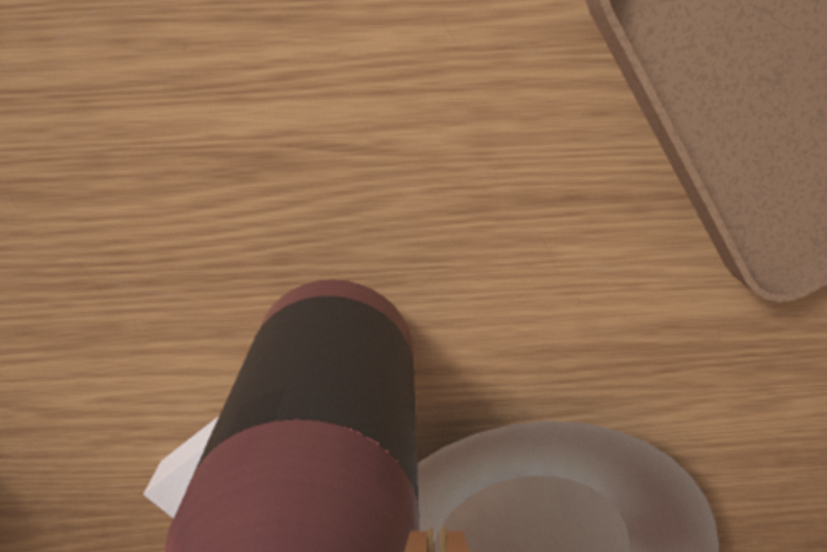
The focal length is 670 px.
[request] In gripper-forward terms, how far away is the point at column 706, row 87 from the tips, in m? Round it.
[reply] 0.13m
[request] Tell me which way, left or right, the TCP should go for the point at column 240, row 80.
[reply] Left
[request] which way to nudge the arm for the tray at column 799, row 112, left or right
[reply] Right
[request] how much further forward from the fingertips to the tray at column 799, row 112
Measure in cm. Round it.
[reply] 14cm
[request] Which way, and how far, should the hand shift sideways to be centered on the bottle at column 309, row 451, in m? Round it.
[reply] Left by 0.03m
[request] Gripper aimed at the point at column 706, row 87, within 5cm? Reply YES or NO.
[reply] NO
